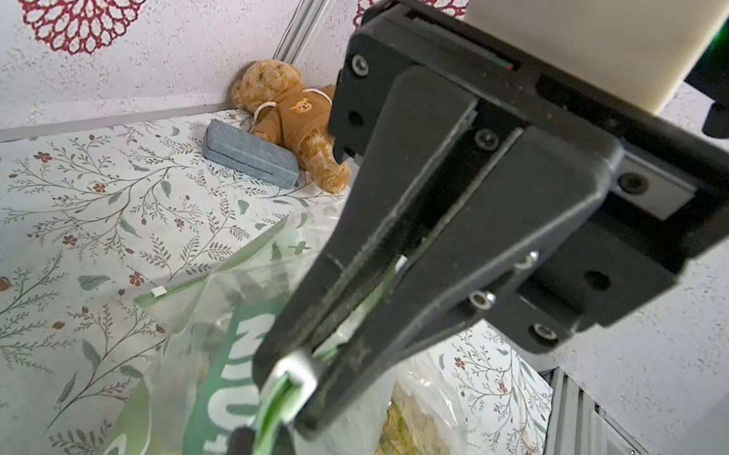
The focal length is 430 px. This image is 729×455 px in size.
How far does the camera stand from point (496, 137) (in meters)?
0.106

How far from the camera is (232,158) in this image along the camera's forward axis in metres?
0.626

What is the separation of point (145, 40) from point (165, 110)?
0.132 meters

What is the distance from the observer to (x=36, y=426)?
0.287 m

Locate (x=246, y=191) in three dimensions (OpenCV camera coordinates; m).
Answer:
(-0.180, -0.051, 0.614)

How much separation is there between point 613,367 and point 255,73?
2.533 ft

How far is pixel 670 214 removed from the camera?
0.363ft

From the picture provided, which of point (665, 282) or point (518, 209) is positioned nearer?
point (518, 209)

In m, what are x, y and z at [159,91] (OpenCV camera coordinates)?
(-0.332, -0.208, 0.630)

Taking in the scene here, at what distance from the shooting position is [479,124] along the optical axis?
0.352 ft

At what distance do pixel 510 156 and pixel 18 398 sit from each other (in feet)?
1.255

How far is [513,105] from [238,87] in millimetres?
771

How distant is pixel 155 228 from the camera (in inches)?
18.55

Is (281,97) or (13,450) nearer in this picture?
(13,450)

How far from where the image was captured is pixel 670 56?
103 millimetres

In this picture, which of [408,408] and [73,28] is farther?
[73,28]

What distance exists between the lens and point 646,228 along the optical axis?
0.115 m
